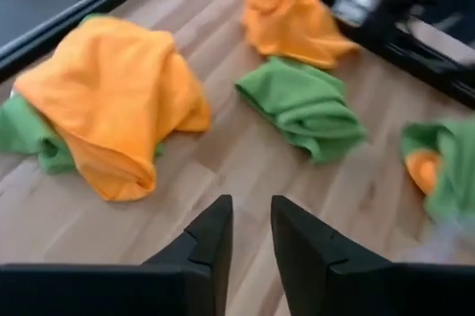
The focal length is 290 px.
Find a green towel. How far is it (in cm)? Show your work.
Position in the image: (292, 92)
Edge pixels: (266, 63), (351, 147)
Size in the image = sqrt((351 - 266)**2 + (147 - 63)**2) = 120 px
Physical size ~ 16.4 cm
Distance from the camera = focal length * physical size / size in the image = 290 * 16.4 / 120 = 39.6 cm
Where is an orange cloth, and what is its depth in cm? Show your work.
Position in the image: (114, 89)
Edge pixels: (67, 144), (181, 58)
Size in the image = sqrt((181 - 67)**2 + (144 - 58)**2) = 143 px
Physical size ~ 16.5 cm
Distance from the camera = focal length * physical size / size in the image = 290 * 16.5 / 143 = 33.5 cm
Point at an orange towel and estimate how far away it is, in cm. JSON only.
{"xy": [423, 159], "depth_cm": 39.1}
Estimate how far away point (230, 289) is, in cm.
29.1
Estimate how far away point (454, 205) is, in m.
0.352
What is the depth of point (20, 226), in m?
0.277
